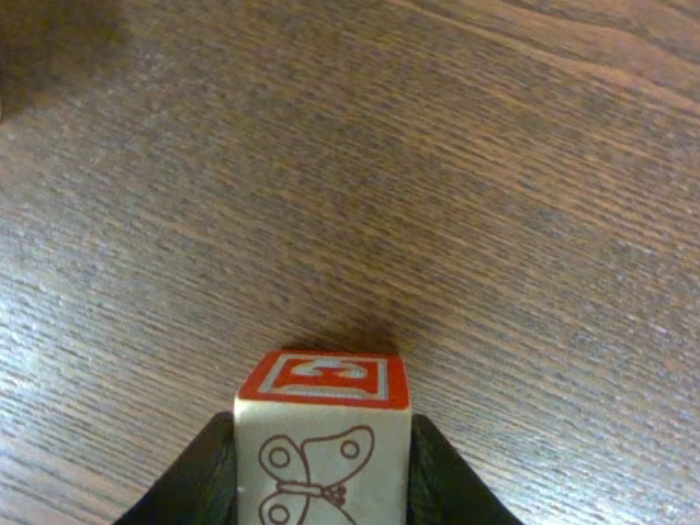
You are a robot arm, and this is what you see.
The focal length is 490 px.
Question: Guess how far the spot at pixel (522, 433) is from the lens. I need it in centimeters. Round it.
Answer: 11 centimeters or so.

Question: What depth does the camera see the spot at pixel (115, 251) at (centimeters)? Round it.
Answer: Roughly 11 centimeters.

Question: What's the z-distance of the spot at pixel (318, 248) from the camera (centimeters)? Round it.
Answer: Roughly 11 centimeters from the viewpoint.

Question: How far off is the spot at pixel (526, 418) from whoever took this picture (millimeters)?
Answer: The spot at pixel (526, 418) sits about 109 millimeters away.

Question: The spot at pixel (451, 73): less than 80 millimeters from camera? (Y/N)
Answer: N

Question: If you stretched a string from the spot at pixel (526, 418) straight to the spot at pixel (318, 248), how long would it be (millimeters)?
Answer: It comes to 59 millimeters.

